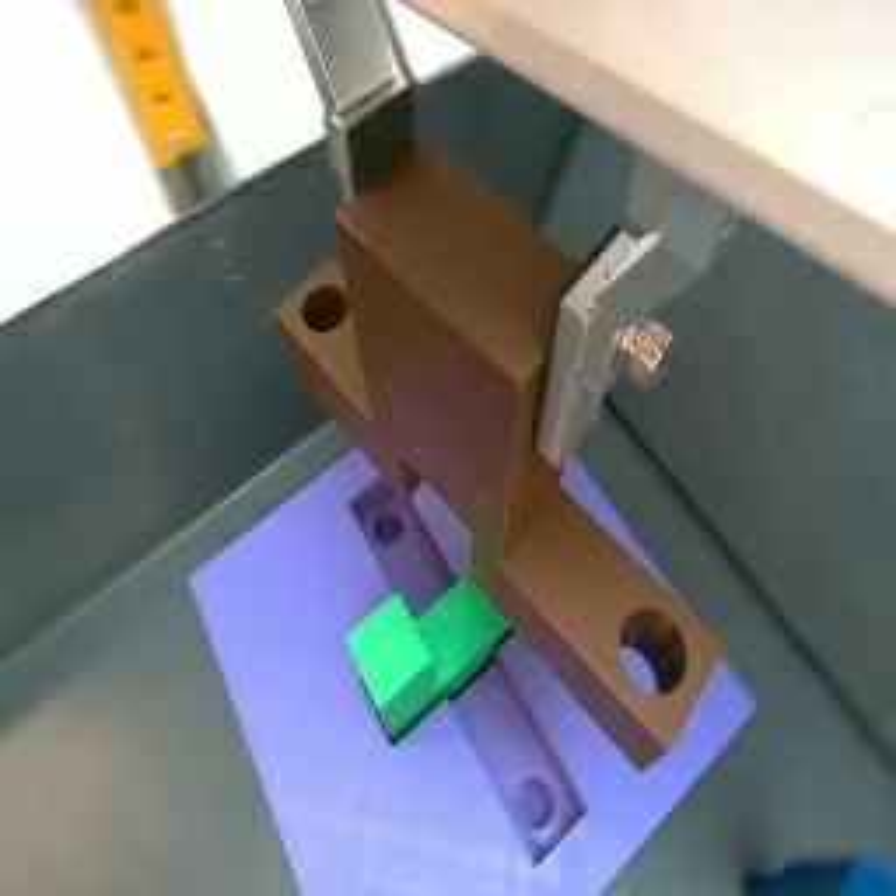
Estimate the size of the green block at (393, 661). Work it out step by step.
Physical size ≈ 5.6 cm
Opposite edges: (372, 614), (419, 716)
Apparent size = √((419 - 372)² + (716 - 614)²) = 112 px
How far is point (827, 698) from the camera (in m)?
0.339
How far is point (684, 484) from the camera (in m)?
0.389
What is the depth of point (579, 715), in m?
0.289
